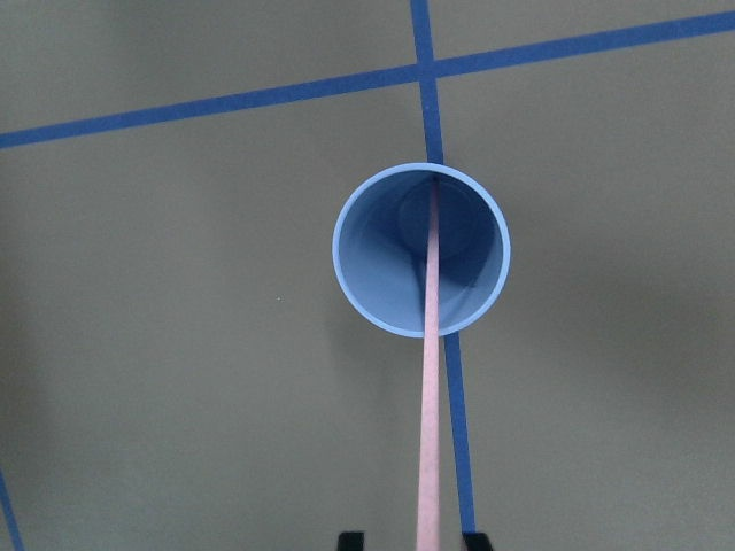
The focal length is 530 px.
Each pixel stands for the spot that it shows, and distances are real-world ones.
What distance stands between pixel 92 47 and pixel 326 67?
16.3cm

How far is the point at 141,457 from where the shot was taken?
1.389 ft

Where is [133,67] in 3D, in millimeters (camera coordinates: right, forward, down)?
(-156, 352, -137)

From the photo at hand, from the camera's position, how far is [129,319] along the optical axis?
0.40 metres

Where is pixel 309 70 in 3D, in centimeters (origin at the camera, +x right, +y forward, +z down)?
(-3.7, 33.0, -12.6)

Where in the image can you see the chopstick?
[428, 392]

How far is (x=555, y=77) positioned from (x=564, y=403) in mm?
202

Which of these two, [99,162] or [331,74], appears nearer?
[331,74]

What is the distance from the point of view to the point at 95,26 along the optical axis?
1.150 feet

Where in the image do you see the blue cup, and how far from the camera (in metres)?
(358,258), 0.272 metres

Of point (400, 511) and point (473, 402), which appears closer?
point (473, 402)

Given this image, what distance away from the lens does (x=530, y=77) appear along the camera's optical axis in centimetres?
30.6

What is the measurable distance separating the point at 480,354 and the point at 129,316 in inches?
10.13

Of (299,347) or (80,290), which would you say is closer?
(299,347)

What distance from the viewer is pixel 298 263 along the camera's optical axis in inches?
14.18

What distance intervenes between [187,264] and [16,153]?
0.15 metres

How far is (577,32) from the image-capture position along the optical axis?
11.67 inches

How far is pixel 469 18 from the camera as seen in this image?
0.31 meters

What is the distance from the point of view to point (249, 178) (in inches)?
13.91
